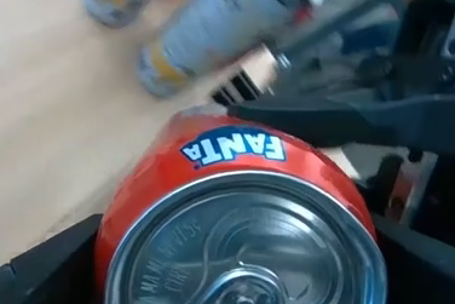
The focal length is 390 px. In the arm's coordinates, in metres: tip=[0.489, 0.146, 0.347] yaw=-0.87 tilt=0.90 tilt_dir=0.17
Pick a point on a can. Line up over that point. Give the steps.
Can: at (241, 269)
Going straight down, the gripper lands at: (229, 231)
Error right in the image ≈ -0.016 m, after correcting for the viewing angle (in raw pixels, the point is right of the landing spot)
Error up in the image ≈ -0.014 m
Image right, in the arm's axes = (cos(yaw), sin(yaw)) = (cos(-0.87), sin(-0.87)) = (0.645, -0.764)
Image up, in the arm's axes = (-sin(yaw), cos(yaw)) = (0.764, 0.645)
Move = error right × image right + error up × image up = -0.016 × (0.645, -0.764) + (-0.014) × (0.764, 0.645) = (-0.021, 0.003) m
Goal = tip + move = (0.489, 0.146) + (-0.021, 0.003) = (0.468, 0.149) m
Length of the move = √((-0.021)² + 0.003²) = 0.021 m
Lined up already (within 0.02 m)? 0.021 ≥ 0.02, so no
